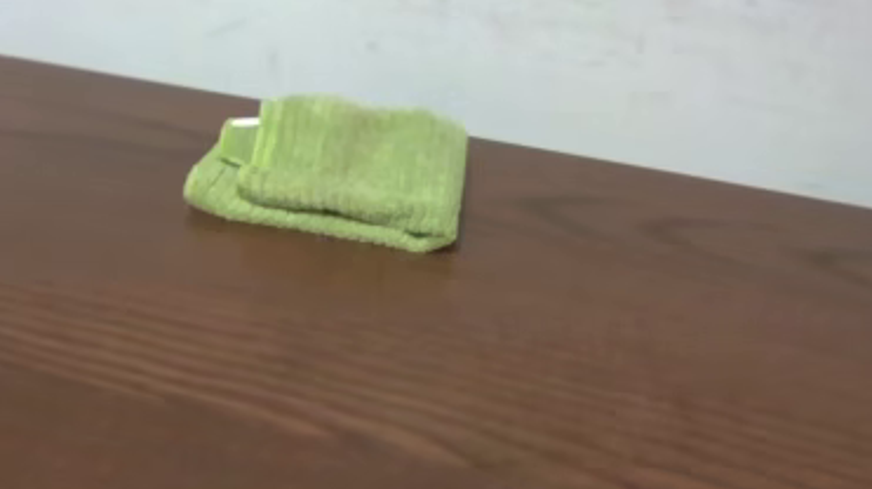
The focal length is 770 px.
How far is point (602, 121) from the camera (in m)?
0.644
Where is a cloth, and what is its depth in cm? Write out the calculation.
Location: (341, 170)
Endpoints: (216, 145), (461, 188)
Size in the image = √((461 - 216)² + (188 - 145)²) = 249 px
Actual size ≈ 16.1 cm
Depth = focal length · actual size / size in the image = 770 · 16.1 / 249 = 49.8 cm
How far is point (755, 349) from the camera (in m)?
0.426
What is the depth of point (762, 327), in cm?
44.4
